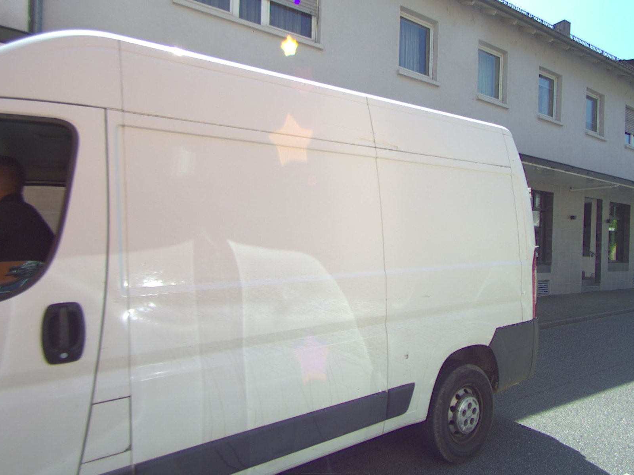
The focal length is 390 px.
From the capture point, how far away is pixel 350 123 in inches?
92.8

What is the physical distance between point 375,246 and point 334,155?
0.58 meters

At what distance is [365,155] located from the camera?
2.36 metres

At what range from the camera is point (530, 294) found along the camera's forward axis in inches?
127

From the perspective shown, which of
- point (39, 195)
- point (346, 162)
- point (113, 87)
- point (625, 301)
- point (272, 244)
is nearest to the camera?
point (39, 195)

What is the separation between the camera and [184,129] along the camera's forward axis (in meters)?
1.79

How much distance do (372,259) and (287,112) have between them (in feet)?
3.08

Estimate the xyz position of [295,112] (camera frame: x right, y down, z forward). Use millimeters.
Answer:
(-120, -664, 2158)

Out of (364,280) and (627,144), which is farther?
(627,144)

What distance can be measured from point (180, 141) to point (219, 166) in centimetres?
22

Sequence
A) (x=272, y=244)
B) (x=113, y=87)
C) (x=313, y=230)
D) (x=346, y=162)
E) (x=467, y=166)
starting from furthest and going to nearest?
1. (x=467, y=166)
2. (x=346, y=162)
3. (x=313, y=230)
4. (x=272, y=244)
5. (x=113, y=87)

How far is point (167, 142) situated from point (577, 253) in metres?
14.3

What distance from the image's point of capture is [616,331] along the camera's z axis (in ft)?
22.7

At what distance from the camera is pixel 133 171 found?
3.25 meters

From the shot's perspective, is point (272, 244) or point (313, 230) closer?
point (272, 244)

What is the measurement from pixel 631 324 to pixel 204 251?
29.5ft

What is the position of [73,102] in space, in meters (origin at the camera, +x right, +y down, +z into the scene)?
(-1.00, -0.53, 1.61)

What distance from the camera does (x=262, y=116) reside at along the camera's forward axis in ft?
6.67

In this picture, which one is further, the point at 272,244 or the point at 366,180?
the point at 366,180

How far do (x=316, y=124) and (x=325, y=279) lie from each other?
0.84m

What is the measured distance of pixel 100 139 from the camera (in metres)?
1.63

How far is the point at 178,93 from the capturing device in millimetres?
1808

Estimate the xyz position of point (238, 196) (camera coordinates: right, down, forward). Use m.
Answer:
(-0.38, -0.19, 1.90)
